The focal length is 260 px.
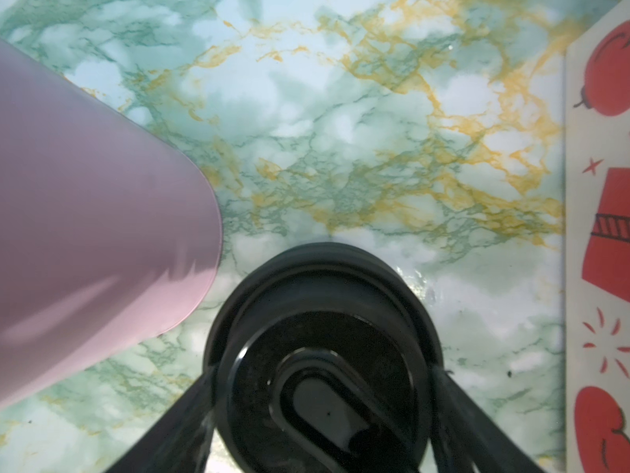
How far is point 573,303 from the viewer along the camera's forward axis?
5.01 inches

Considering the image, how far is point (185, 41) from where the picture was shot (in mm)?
150

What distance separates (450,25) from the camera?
0.142 meters

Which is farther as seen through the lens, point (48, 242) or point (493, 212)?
point (493, 212)

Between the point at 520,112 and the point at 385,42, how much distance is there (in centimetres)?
7.9

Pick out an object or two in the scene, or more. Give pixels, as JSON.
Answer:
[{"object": "black lid", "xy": [325, 351]}]

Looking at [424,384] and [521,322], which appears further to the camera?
[521,322]

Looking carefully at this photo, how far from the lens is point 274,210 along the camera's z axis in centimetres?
14.2

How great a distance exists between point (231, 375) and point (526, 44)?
20.4cm

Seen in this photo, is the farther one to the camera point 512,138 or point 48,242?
point 512,138

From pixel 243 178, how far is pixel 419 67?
111 mm

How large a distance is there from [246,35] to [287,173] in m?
0.079

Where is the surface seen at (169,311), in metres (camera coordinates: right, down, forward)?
(-0.064, 0.030, 0.116)

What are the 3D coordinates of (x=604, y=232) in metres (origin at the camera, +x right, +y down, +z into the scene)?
(0.126, -0.001, 0.114)

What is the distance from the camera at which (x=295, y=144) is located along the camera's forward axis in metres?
0.143

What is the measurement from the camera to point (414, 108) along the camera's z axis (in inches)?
5.55

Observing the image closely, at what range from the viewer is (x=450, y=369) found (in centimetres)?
13.4

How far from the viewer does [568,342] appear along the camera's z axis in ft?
0.425
